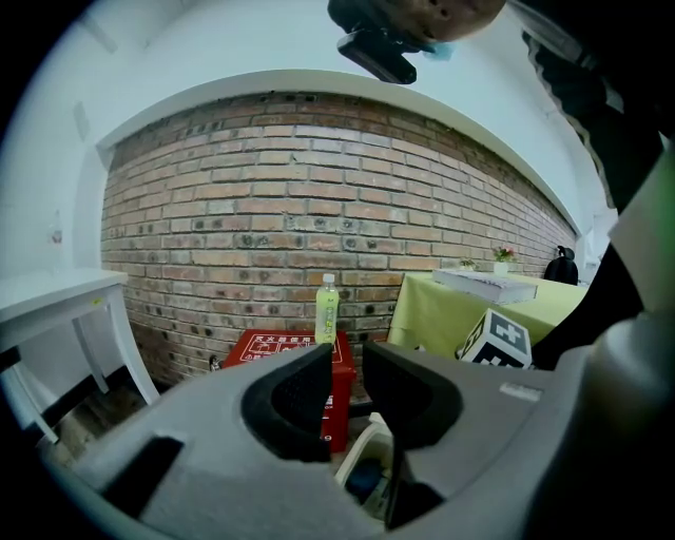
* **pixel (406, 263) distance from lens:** 57.5 cm.
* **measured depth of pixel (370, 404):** 64.3 cm.
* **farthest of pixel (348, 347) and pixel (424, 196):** Pixel (424, 196).
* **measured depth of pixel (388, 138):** 50.6 cm.
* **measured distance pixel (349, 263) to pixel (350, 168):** 33.5 cm.
